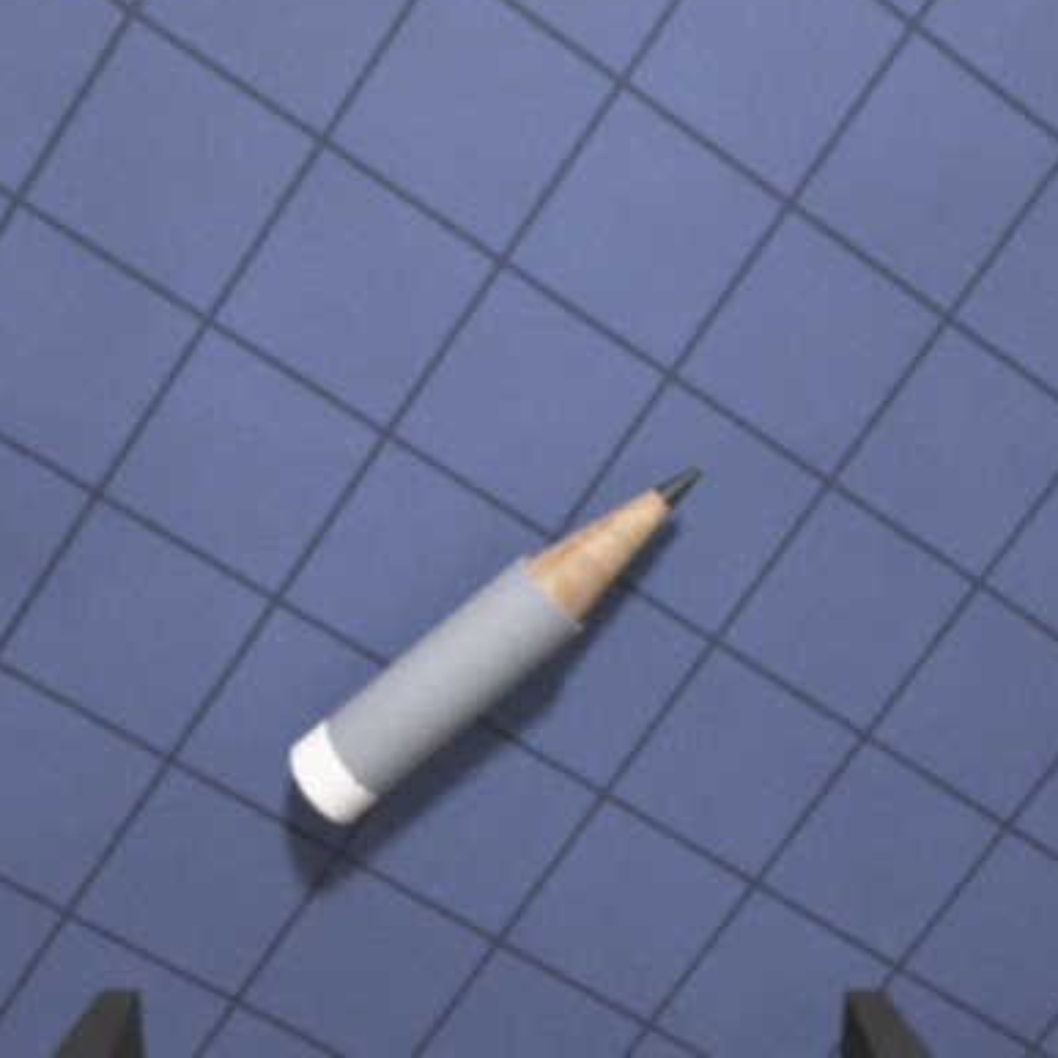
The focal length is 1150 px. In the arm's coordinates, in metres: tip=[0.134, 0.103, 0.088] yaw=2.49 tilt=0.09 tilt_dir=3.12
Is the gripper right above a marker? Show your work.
Marker: at (472, 659)
Going straight down, the gripper lands at: (446, 598)
Gap right in the image ≈ 0.004 m
Gap up in the image ≈ -0.006 m
Image right, in the arm's axes = (cos(yaw), sin(yaw)) = (cos(2.49), sin(2.49)) = (-0.795, 0.606)
Image up, in the arm's axes = (-sin(yaw), cos(yaw)) = (-0.606, -0.795)
Move = gap right × image right + gap up × image up = 0.004 × (-0.795, 0.606) + (-0.006) × (-0.606, -0.795) = (0.000, 0.007) m
Goal = tip + move = (0.134, 0.103) + (0.000, 0.007) = (0.134, 0.110) m
Length of the move = √(0.000² + 0.007²) = 0.007 m
Lined up (within 0.02 m)? 0.007 < 0.02, so yes
